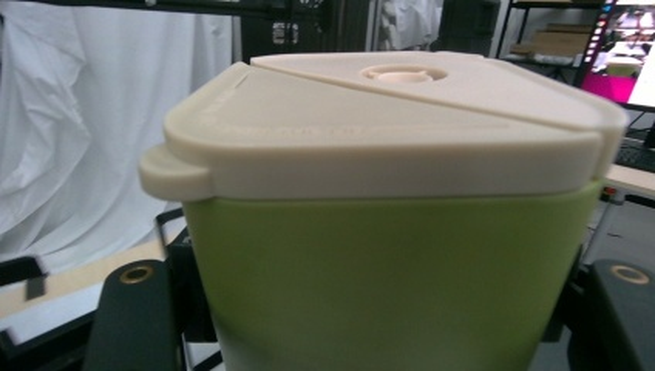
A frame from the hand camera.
(1) Find how much deeper the surface at column 149, row 71 is than the surface at column 22, row 62 in this image. Use metres. Answer in JSON.
Solution: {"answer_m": 0.30}
(2) The surface at column 189, row 45: how much farther than the surface at column 56, row 45, in metres? Answer in JSON.
Solution: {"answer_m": 0.26}
(3) I'm wondering how far the surface at column 626, row 144 is from the surface at column 79, row 91. Use metres. Answer in JSON.
Solution: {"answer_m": 2.11}
(4) Am I right that the surface at column 110, row 229 is closer to the camera than the surface at column 626, row 144, or not? Answer in JSON.
Solution: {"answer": false}
(5) depth of the surface at column 79, row 91
Use metres. Answer in JSON.
Solution: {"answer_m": 1.35}
(6) The surface at column 110, row 229 is how far from the surface at column 189, row 45, in metres? Answer in JSON.
Solution: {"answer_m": 0.92}
